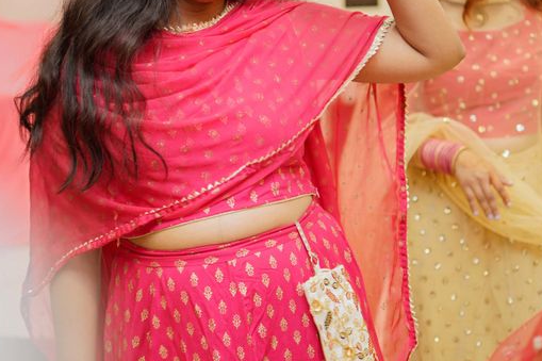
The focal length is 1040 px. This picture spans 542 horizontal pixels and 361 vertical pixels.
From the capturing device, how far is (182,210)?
1564mm

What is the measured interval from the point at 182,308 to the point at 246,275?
0.11 m

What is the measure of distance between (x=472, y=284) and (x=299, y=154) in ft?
3.83

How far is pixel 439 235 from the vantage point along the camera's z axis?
2658 millimetres

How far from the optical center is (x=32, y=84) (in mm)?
1712

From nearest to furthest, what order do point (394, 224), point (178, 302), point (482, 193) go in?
point (178, 302) < point (394, 224) < point (482, 193)

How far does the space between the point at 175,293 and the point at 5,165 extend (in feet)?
16.6

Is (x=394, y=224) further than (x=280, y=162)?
Yes

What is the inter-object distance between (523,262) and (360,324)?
1.11 m

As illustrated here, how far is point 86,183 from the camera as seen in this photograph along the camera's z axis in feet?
5.23

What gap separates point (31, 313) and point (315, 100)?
25.2 inches

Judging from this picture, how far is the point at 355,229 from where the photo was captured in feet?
6.50

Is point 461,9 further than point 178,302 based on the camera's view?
Yes

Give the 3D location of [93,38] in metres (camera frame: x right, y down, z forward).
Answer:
(-0.28, -0.22, 1.62)

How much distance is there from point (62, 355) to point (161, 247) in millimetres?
237

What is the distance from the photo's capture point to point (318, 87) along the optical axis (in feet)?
5.35

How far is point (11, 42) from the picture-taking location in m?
7.85

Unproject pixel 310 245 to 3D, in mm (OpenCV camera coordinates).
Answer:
(61, 99, 1615)

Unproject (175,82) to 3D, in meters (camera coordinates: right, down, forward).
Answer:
(-0.15, -0.15, 1.59)

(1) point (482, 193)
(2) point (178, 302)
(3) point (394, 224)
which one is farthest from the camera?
(1) point (482, 193)

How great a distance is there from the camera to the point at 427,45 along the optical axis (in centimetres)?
165

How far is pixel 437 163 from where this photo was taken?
2529mm

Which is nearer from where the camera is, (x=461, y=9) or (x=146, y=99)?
(x=146, y=99)
